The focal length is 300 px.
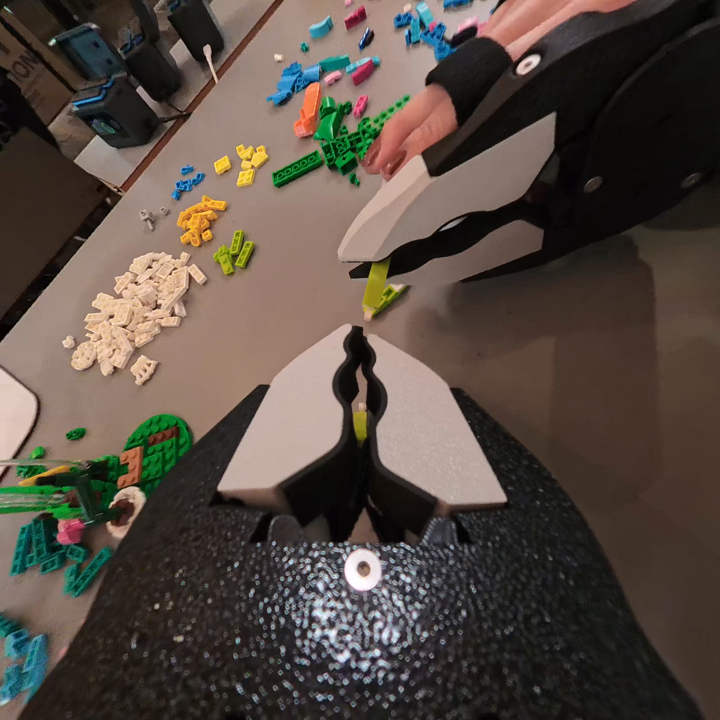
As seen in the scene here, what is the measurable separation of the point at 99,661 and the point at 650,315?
0.227 metres

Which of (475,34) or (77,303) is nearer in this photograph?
(475,34)

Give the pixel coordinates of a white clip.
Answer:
[368, 313]

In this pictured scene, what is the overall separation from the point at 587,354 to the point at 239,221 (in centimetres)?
29.0

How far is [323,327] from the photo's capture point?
0.703 feet

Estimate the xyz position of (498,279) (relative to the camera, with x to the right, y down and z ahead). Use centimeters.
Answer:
(8.6, -4.9, 18.6)

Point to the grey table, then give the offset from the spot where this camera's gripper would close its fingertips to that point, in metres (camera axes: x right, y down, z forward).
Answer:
(506, 389), offset (0.079, 0.026, 0.021)

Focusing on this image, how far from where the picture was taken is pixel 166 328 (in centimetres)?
26.2

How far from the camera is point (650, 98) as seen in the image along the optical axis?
0.298ft

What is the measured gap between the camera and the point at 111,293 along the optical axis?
30.4 cm

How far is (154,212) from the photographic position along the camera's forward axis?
12.92 inches

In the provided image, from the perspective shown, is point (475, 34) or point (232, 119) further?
point (232, 119)

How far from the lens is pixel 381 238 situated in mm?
130

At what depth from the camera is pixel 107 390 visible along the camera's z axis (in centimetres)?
25.8

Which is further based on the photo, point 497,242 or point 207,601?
point 497,242

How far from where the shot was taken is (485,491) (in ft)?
0.215

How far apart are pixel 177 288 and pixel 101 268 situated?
0.140m

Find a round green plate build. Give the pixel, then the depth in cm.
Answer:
[159, 448], 21.0 cm

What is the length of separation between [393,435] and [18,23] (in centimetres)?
400.0

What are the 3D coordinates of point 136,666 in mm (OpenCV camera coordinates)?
(-29, 40, 40)
